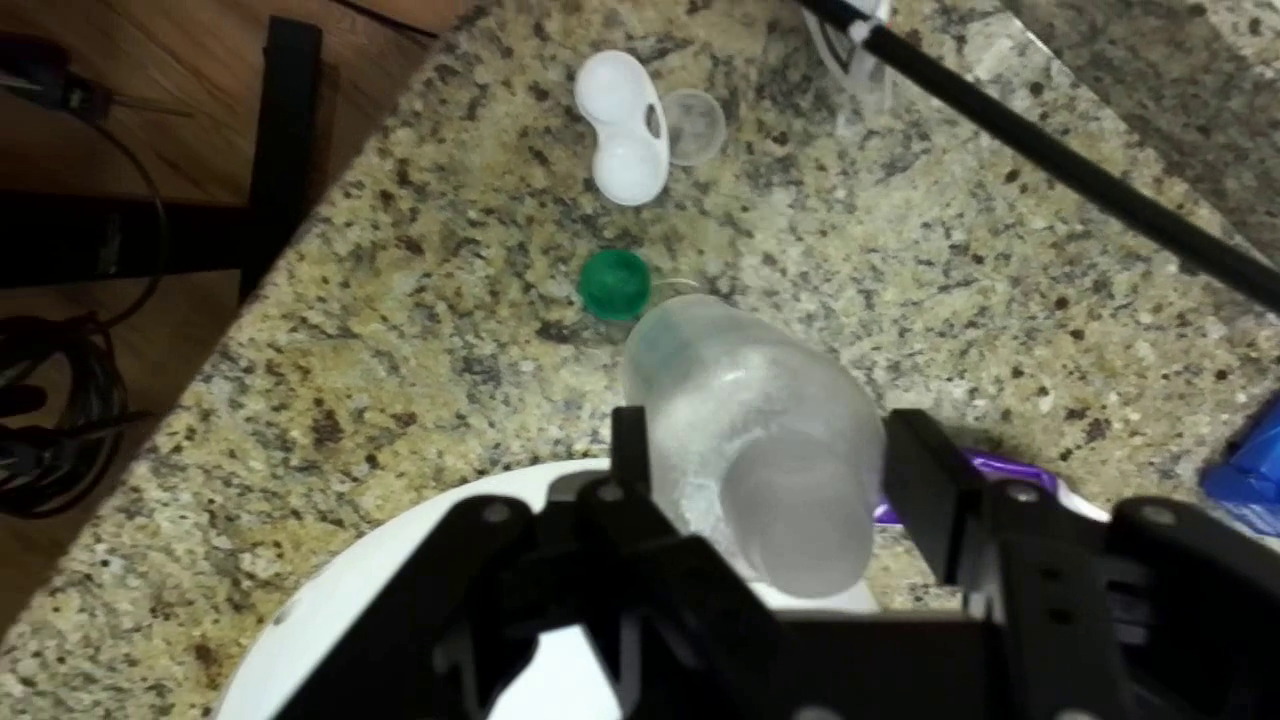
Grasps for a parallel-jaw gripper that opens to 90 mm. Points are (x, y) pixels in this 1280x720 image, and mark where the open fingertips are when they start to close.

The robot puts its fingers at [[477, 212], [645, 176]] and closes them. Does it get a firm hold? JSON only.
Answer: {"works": false, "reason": "finger_hits_object"}

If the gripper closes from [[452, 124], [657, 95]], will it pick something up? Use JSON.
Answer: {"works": false, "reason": "finger_hits_object"}

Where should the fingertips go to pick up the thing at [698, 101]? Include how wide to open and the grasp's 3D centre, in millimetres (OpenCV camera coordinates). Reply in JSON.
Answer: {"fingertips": [[547, 99], [747, 143]], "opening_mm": 87, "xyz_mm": [4, -103, 311]}

